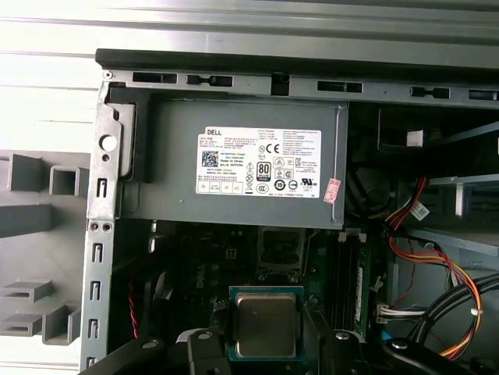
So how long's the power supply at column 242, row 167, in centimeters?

12.3 cm

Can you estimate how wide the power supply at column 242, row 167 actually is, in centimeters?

7.8 cm

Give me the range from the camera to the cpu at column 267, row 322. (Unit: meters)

0.152 m

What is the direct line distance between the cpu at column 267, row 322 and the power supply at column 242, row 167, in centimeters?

9.1 cm

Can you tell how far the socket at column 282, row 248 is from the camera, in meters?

0.322 m

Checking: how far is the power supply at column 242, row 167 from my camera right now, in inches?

7.7 in

